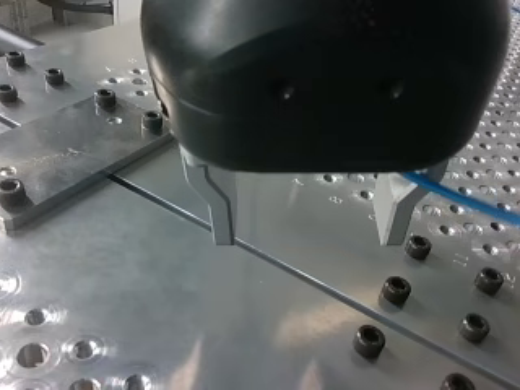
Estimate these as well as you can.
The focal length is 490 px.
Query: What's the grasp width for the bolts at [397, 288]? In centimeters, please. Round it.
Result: 1
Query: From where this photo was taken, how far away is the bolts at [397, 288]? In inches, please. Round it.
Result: 8
